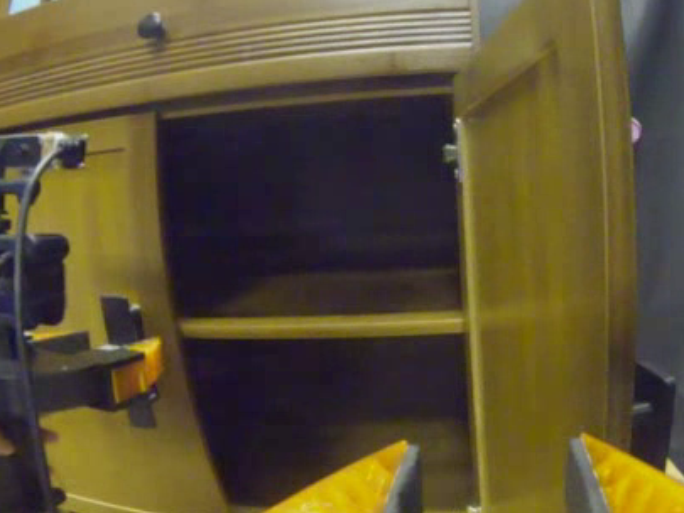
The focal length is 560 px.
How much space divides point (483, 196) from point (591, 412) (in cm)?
21.1

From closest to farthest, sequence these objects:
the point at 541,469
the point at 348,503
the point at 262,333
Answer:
the point at 348,503 → the point at 541,469 → the point at 262,333

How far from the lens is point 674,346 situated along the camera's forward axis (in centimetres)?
103.0

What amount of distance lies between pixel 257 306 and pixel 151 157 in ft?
0.679

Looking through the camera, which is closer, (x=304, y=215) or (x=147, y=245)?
(x=147, y=245)

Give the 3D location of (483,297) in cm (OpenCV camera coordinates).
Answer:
(10.0, 3.4, 37.4)

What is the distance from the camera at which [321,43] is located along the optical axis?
439 millimetres

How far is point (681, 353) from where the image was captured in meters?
1.026

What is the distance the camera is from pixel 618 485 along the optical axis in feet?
0.343

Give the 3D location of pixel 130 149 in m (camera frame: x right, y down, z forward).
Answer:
(-0.202, -0.107, 0.471)

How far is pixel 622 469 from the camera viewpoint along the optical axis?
0.110 meters

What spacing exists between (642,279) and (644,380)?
1.001 metres

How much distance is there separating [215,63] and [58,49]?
7.81 inches

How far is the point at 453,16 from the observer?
0.419m

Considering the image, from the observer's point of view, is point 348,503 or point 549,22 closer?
point 348,503

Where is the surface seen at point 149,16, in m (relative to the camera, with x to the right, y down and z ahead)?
(-0.199, -0.249, 0.448)

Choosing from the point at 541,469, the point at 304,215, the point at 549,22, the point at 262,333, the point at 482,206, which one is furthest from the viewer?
the point at 304,215

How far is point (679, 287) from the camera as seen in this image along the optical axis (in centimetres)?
101.6

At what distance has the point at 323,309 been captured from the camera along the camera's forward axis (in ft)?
1.828

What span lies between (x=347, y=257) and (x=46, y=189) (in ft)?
1.526

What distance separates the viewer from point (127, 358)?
364 millimetres

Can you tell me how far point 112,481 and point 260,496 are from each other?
0.187m

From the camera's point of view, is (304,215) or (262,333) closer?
(262,333)
